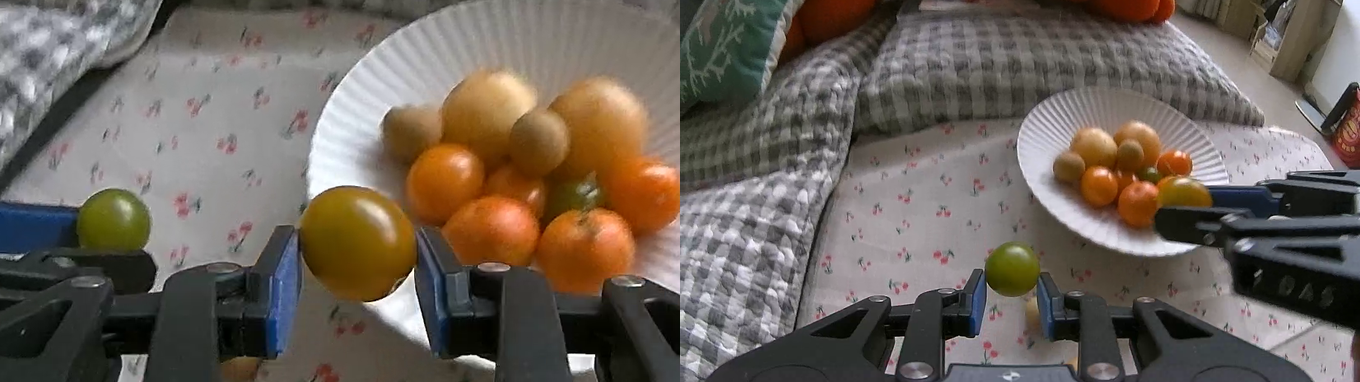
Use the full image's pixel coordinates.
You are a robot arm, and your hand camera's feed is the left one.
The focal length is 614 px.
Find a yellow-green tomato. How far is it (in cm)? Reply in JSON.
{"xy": [357, 241], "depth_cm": 13.3}
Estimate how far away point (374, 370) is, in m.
0.241
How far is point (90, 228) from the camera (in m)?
0.194
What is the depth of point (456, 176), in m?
0.253
